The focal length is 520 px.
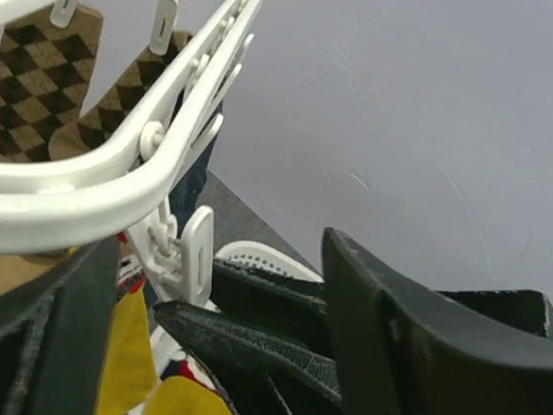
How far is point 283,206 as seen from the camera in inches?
39.45

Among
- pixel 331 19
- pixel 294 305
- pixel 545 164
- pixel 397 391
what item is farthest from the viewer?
pixel 331 19

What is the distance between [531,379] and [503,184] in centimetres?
77.7

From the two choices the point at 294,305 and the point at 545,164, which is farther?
the point at 545,164

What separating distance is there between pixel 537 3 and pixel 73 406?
0.746m

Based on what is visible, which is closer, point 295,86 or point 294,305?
point 294,305

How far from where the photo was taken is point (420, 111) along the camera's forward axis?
31.53 inches

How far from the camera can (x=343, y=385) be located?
0.433 feet

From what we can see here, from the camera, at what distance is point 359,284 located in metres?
0.114

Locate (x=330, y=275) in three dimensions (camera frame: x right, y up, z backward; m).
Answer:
(0.014, -0.019, -0.145)

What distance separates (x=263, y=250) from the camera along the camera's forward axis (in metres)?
0.782

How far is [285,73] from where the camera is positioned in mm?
911

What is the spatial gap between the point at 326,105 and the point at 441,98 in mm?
191

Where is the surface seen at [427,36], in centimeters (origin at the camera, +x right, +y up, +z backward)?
(21.9, 24.9, -76.1)

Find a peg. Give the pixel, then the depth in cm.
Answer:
(193, 250), 15.3 cm

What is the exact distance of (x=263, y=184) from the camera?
1.012 m

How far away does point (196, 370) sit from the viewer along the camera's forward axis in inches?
26.01

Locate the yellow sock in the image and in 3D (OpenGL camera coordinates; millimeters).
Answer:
(180, 414), at (-110, -237, -596)

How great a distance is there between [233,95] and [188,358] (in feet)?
1.712
